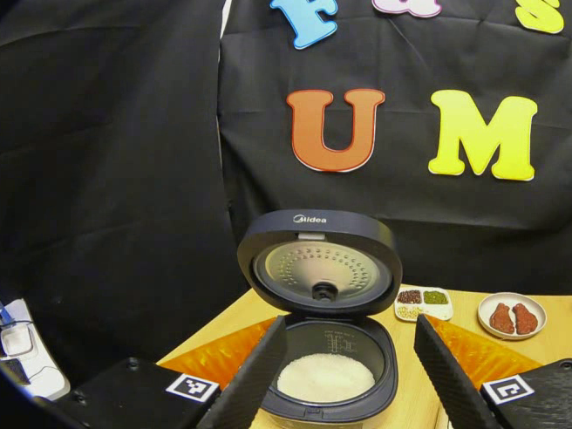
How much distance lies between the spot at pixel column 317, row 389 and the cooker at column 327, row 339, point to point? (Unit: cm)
10.2 centimetres
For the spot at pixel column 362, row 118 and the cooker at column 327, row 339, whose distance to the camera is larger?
the spot at pixel column 362, row 118
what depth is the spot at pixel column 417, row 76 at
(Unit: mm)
629 millimetres
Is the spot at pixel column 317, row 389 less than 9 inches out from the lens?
no
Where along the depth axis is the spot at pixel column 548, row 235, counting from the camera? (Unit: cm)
53.7 centimetres
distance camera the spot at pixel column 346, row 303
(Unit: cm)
39.2 centimetres
